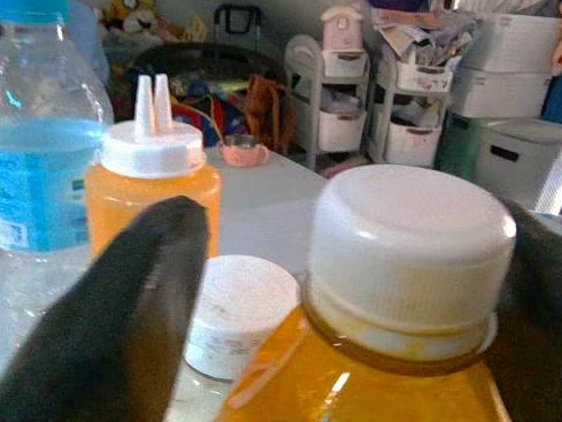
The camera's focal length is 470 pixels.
The picture puts the orange juice bottle at (x=387, y=381) at a depth of 6.5 centimetres.
The spot at pixel (x=85, y=106) sits 22.7 centimetres from the camera.
Judging by eye, the spot at pixel (x=205, y=359) is 13.0 centimetres from the camera.
In camera coordinates, the spot at pixel (x=376, y=307) has a depth of 6.2 centimetres.
The distance between the lens and the spot at pixel (x=156, y=152) is 18.3 centimetres.
From the viewpoint of this photo, the spot at pixel (x=51, y=83) is 21.7 centimetres away.
The direct distance between the orange juice bottle at (x=387, y=381) and the spot at pixel (x=156, y=152) works out to 14.1 centimetres.
Looking through the camera, the spot at pixel (x=67, y=131) is about 22.1 centimetres away.
